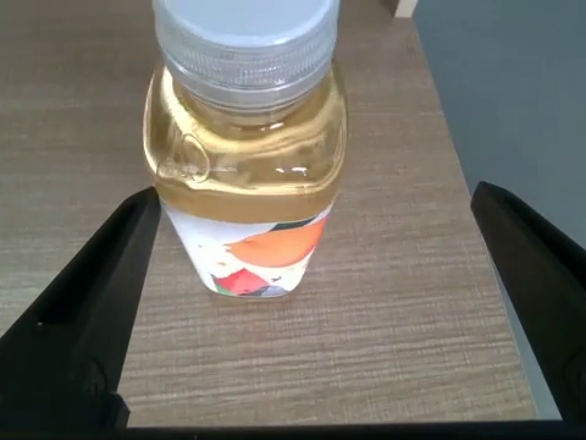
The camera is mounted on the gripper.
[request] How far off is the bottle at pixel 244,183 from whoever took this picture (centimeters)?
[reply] Maybe 11 centimeters.
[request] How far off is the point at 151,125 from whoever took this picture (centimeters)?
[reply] Maybe 12 centimeters.
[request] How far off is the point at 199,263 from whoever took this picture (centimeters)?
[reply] Maybe 17 centimeters.
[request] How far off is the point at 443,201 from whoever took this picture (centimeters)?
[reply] Maybe 28 centimeters.
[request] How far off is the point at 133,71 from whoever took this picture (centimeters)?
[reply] Maybe 30 centimeters.
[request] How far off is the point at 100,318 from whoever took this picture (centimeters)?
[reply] Maybe 8 centimeters.
